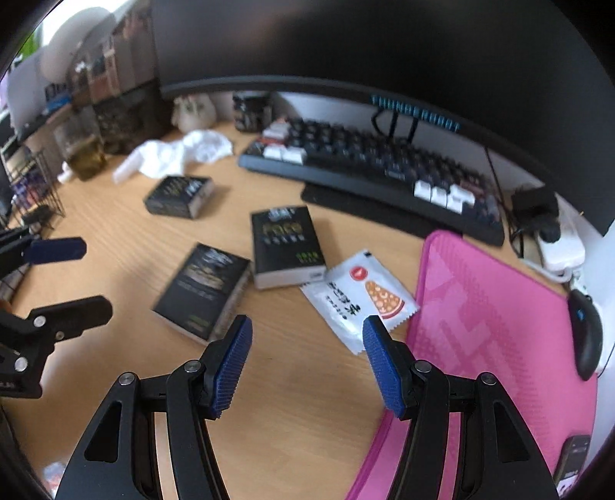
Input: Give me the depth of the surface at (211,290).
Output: 137 mm
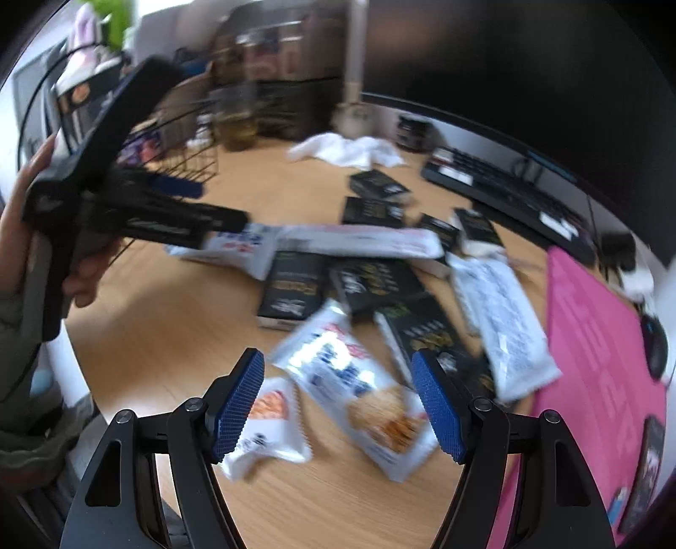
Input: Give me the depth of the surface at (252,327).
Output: 181 mm
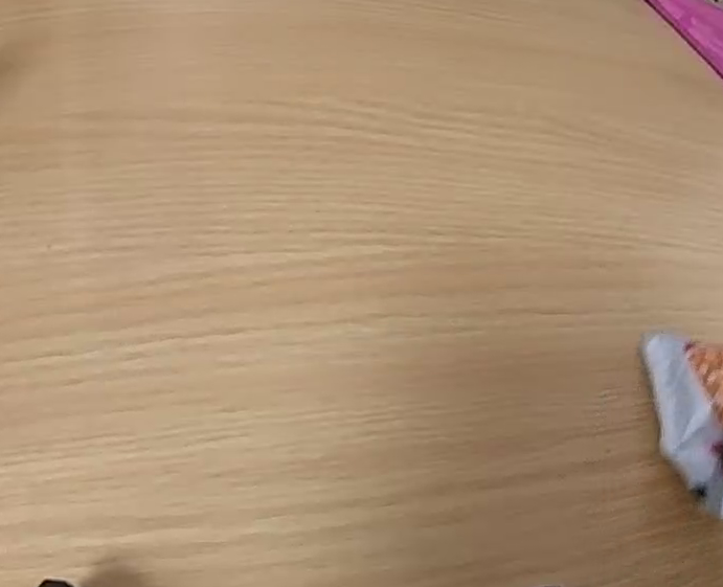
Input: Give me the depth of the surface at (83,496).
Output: 124 mm
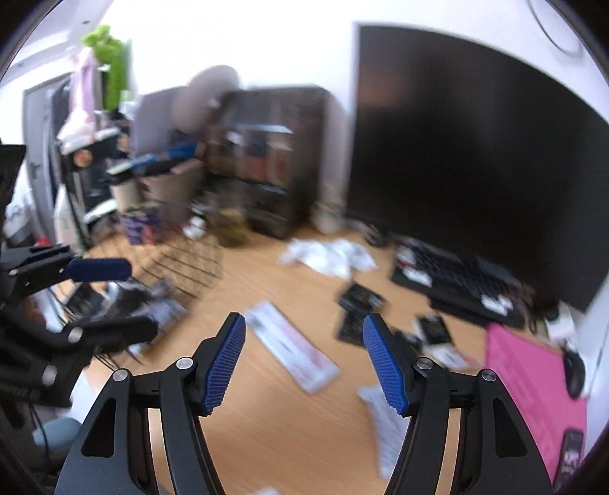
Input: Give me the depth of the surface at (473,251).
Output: 289 mm
